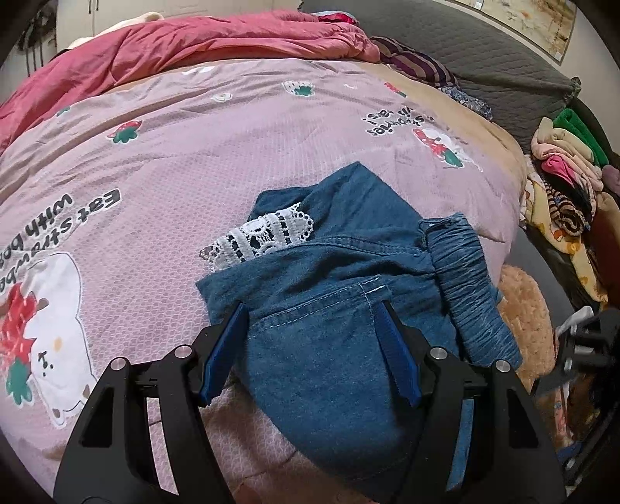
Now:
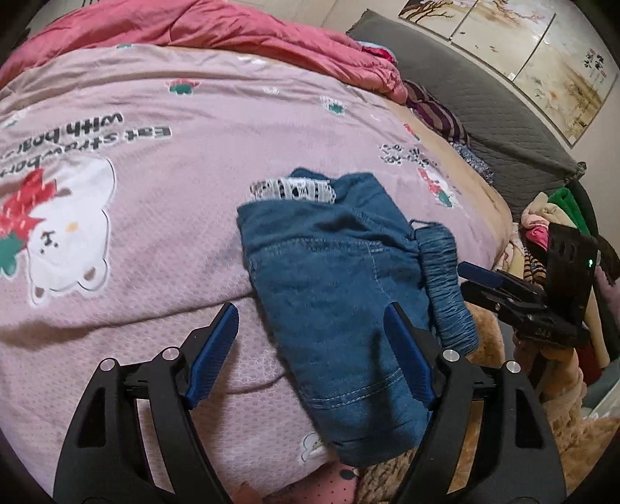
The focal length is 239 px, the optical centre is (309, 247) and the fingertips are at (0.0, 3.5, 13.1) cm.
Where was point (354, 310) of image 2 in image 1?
[353, 388]
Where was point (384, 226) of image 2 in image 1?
[385, 240]
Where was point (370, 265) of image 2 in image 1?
[368, 317]
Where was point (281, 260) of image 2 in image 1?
[253, 348]
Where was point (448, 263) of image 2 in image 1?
[475, 276]
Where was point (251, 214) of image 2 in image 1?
[208, 295]
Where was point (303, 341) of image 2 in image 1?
[301, 431]
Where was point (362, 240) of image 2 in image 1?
[355, 280]
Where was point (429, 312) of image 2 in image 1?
[457, 345]
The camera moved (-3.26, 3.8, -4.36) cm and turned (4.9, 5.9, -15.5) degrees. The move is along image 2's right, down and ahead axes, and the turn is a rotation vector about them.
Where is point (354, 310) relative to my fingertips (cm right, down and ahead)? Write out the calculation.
Same point in image 1: (353, 388)
Lens distortion: too large to triangulate
Estimated depth ≈ 13.1 cm
Right of the camera ≈ 2.6 cm
Down from the camera ≈ 3.6 cm
Offset = (right, down, depth) - fingertips = (2.6, 3.6, 13.1) - (0.0, 3.5, 13.1) = (2.6, 0.1, 0.0) cm
Between the fingers? maybe
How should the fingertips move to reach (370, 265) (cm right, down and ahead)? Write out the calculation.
Same point in image 1: (368, 317)
Lens distortion: small
With the camera's turn undone = (368, 317) rotated by (-4.9, -5.9, 15.5) degrees = (320, 349)
Shift in y = 349 - 265 = 84 px
Pixels from centre = 349 - 247 = 102 px
Depth = (focal length * move down - pixels from centre * move ahead) / shift = (239 * 3.8 - 102 * (-4.36)) / 84 = (908.2 - (-444.72)) / 84 = 1352.92 / 84 = 16.1 cm
Right of the camera ≈ 4.3 cm
Down from the camera ≈ 1.3 cm
Offset = (right, down, depth) - fingertips = (4.3, 1.3, 16.1) - (0.0, 3.5, 13.1) = (4.3, -2.2, 3.0) cm
Between the fingers? no
